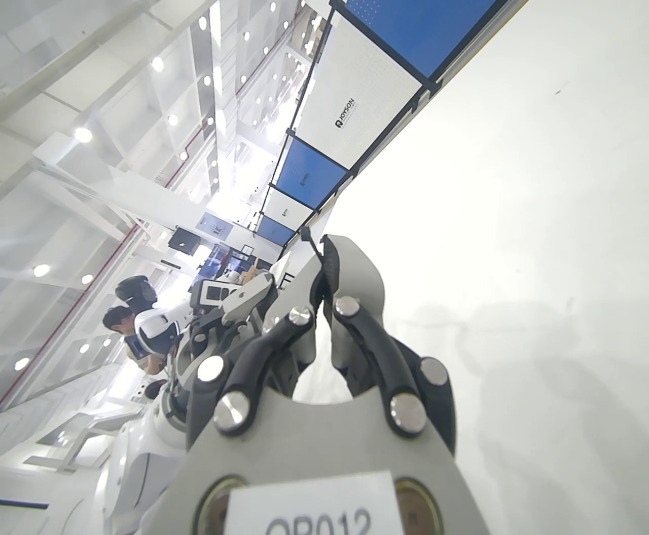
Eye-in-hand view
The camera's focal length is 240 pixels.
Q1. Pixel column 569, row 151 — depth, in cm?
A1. 15.5 cm.

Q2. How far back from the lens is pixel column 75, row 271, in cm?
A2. 555.8 cm.

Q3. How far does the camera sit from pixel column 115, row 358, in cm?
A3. 607.3 cm.

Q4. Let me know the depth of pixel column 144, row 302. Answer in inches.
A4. 57.6 in.

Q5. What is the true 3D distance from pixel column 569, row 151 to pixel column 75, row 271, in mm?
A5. 8417 mm.

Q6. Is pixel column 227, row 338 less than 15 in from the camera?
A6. Yep.

